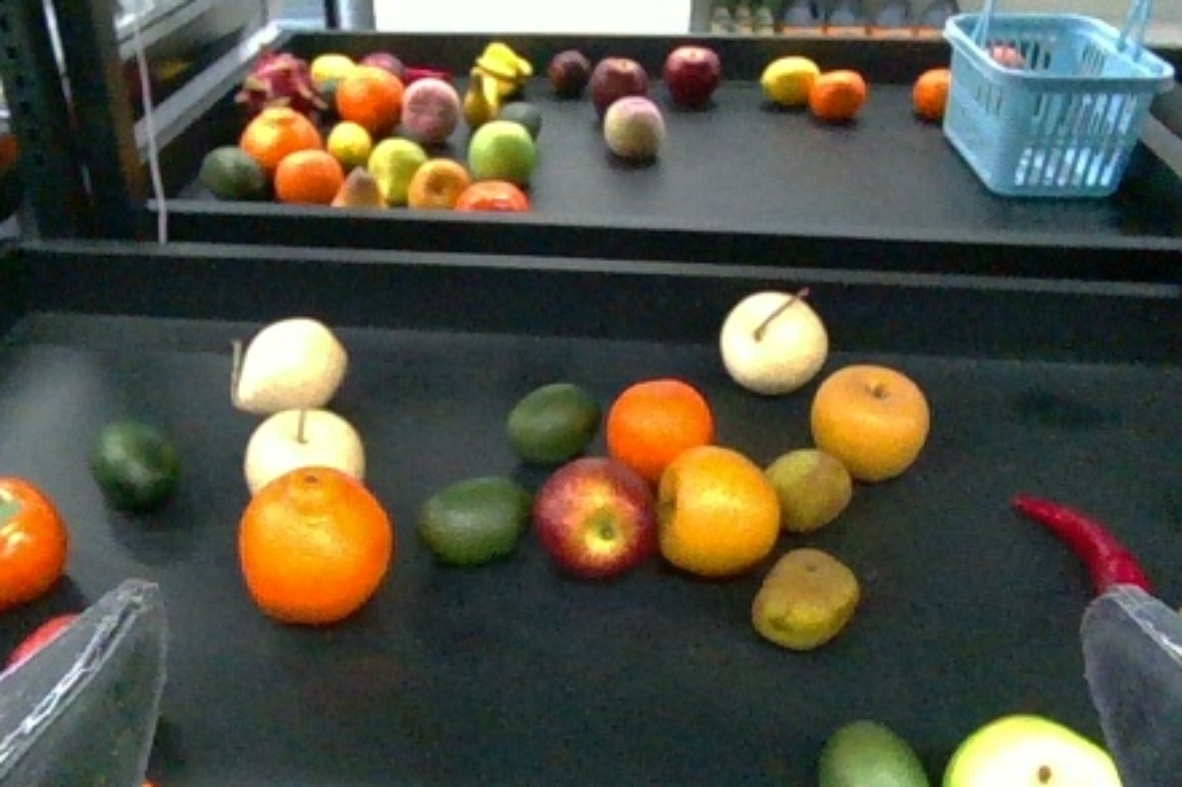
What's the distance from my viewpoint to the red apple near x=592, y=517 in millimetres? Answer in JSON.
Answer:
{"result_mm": 703}
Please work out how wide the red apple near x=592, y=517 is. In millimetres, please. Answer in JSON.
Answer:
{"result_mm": 81}
